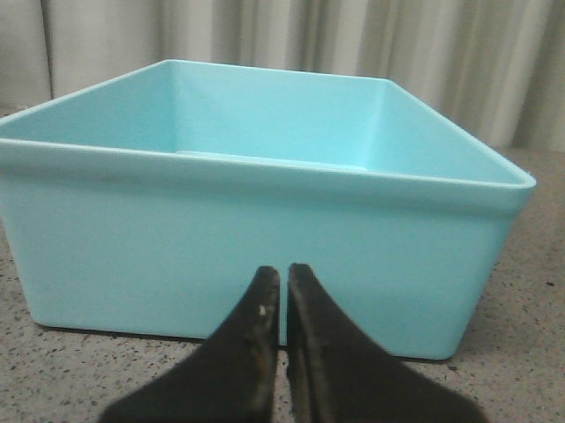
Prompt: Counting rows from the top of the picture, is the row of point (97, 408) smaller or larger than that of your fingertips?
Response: larger

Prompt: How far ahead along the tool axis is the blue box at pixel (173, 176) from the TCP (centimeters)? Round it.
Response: 8

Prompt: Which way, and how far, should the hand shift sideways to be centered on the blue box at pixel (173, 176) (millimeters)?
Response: left 44

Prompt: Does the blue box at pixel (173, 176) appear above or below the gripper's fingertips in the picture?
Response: above

